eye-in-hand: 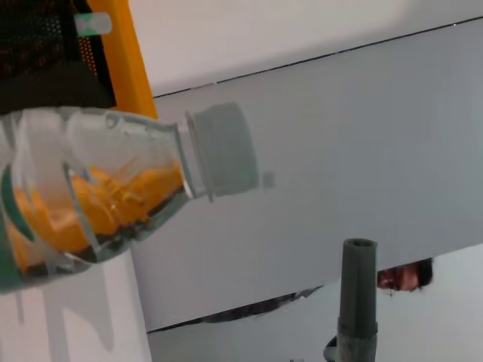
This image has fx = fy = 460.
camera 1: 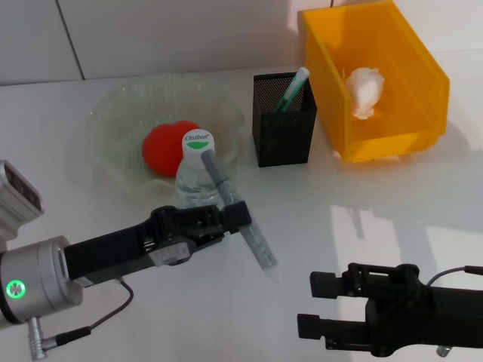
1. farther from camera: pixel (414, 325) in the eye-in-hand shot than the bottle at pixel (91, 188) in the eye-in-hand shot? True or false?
True.
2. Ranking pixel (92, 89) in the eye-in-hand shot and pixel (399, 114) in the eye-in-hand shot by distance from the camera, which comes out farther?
Pixel (399, 114) in the eye-in-hand shot lies farther out.
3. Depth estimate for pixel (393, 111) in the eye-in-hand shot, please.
Estimated at 86.2 centimetres.
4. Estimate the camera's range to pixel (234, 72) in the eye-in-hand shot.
Around 84.8 centimetres.
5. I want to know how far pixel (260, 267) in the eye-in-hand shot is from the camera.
Looks like 81.1 centimetres.
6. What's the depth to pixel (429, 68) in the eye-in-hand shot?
Estimated at 87.7 centimetres.
